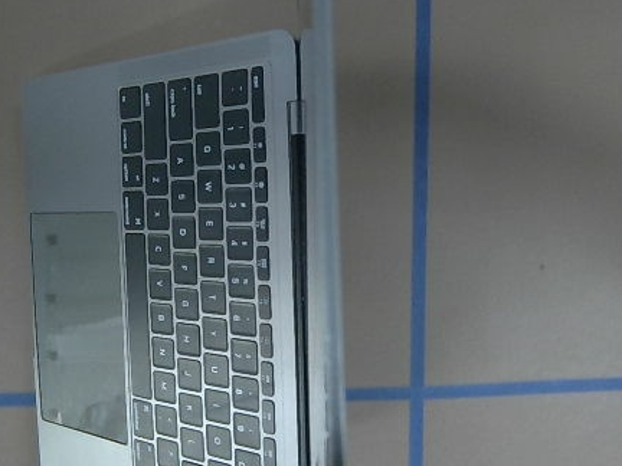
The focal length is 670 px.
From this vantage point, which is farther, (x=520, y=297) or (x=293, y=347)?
(x=520, y=297)

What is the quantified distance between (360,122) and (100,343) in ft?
0.722

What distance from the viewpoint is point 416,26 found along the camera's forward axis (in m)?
0.451

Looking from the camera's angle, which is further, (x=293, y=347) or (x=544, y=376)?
(x=544, y=376)

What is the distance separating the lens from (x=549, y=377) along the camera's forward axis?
0.482 meters

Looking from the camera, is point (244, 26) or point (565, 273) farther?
point (565, 273)

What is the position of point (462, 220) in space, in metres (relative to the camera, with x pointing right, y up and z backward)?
(0.104, 0.008, -0.464)

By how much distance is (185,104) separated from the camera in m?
0.345

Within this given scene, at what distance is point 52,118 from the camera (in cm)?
40.7

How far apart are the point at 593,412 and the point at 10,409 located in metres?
0.412

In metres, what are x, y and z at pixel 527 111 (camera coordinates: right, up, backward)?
(0.148, 0.083, -0.462)

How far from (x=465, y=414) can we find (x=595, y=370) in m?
0.098

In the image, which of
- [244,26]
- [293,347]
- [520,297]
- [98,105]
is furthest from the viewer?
[520,297]

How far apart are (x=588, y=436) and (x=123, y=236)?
357 mm

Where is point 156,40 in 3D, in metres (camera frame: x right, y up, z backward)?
(-0.103, 0.127, -0.438)

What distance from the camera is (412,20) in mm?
450

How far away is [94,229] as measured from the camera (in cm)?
38.9

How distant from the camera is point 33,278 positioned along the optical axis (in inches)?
16.70

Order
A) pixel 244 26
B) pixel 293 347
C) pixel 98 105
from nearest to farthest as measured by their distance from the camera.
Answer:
pixel 293 347 < pixel 98 105 < pixel 244 26

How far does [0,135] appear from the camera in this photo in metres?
0.436

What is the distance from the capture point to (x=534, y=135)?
464 mm

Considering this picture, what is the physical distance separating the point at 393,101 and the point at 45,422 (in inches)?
12.28

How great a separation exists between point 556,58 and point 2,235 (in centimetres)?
39.5
